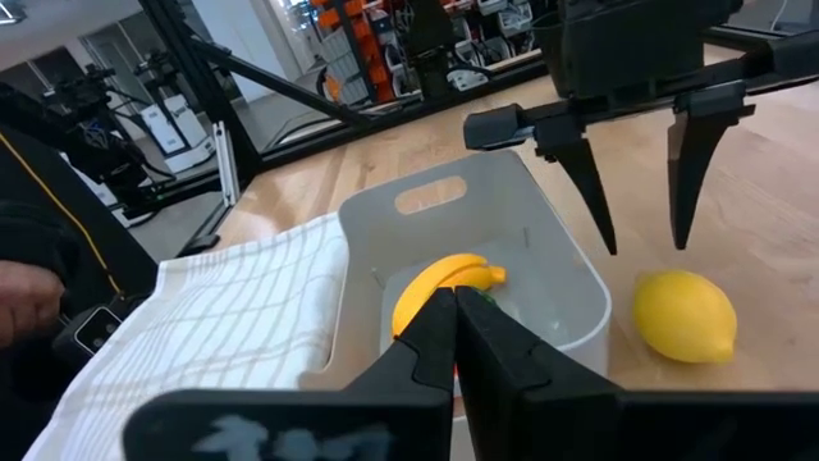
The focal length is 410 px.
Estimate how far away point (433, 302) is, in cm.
9.2
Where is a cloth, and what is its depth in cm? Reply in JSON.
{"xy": [232, 327], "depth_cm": 34.5}
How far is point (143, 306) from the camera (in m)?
0.423
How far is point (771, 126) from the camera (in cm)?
35.5
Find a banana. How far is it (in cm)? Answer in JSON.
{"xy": [458, 269], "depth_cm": 28.9}
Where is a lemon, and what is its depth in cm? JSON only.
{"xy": [683, 311], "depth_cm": 19.6}
